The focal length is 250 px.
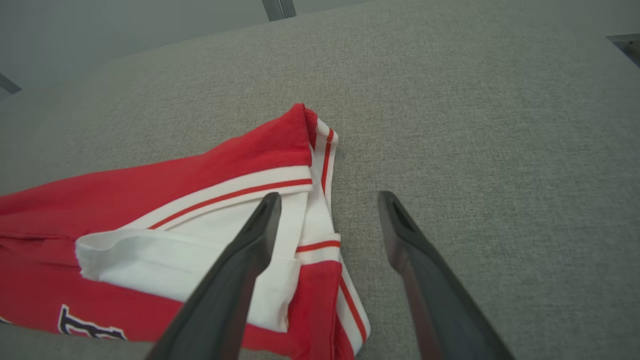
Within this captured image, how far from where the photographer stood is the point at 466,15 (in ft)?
0.830

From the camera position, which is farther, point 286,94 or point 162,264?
point 286,94

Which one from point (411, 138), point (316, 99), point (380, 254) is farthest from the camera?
point (316, 99)

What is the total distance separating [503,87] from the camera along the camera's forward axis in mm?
192

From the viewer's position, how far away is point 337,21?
11.53 inches

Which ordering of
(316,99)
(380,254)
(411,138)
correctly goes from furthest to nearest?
1. (316,99)
2. (411,138)
3. (380,254)

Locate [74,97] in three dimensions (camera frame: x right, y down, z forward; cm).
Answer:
(-35.1, -11.6, 33.8)

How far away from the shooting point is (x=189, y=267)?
0.520ft

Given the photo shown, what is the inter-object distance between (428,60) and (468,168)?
118mm

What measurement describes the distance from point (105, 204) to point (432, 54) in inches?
12.51

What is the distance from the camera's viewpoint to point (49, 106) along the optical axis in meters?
0.343

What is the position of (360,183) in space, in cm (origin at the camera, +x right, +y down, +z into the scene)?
(2.8, 0.4, 17.0)

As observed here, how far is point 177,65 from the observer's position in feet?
1.019

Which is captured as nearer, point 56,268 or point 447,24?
point 56,268

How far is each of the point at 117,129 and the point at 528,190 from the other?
0.368 meters

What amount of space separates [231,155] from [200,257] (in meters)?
0.078

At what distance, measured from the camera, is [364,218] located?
158 mm

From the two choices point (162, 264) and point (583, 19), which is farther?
point (583, 19)

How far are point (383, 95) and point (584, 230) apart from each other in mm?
156

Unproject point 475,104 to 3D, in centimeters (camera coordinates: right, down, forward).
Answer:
(11.9, -5.7, 18.8)

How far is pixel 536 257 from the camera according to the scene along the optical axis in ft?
0.425

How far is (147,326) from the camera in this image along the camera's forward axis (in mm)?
153

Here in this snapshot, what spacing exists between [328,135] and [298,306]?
4.48 inches
